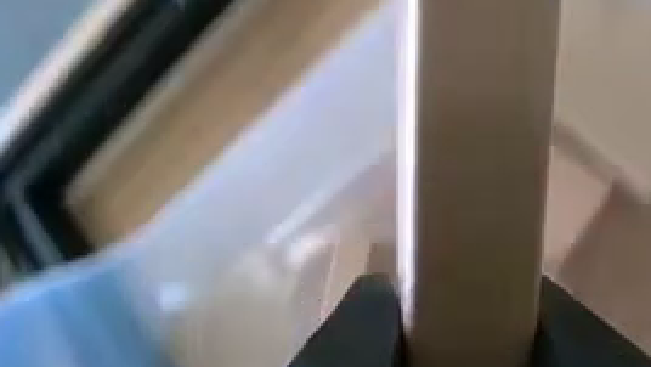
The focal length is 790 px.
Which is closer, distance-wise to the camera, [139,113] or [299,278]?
[299,278]

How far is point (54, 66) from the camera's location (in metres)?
0.297

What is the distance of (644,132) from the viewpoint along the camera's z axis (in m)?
0.185

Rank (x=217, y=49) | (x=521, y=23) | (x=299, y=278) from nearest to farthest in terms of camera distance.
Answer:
1. (x=521, y=23)
2. (x=299, y=278)
3. (x=217, y=49)

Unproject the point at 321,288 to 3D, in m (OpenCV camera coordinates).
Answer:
(-0.001, 0.034, 0.255)

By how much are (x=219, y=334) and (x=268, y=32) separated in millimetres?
104

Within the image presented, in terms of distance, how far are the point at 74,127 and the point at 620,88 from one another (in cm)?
18.9

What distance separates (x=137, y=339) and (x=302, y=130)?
0.091m

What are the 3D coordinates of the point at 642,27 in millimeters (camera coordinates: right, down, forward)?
(78, -38, 187)

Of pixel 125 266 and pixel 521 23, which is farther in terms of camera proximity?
pixel 125 266

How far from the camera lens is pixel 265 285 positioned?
0.264 meters

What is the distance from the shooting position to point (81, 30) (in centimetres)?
29.6

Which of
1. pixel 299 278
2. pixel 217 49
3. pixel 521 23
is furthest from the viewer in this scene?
pixel 217 49

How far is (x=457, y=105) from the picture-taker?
0.250 feet

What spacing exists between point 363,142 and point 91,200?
0.364 ft

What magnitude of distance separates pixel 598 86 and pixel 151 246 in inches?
6.46

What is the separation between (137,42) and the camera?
10.84 inches

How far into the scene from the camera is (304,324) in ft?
0.843

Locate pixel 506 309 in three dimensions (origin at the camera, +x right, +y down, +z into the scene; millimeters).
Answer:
(19, 13, 81)

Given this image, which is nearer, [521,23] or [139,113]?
[521,23]

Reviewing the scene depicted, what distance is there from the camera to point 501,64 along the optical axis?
75 millimetres

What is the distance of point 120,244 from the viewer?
291 millimetres

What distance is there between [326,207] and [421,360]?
0.567 ft
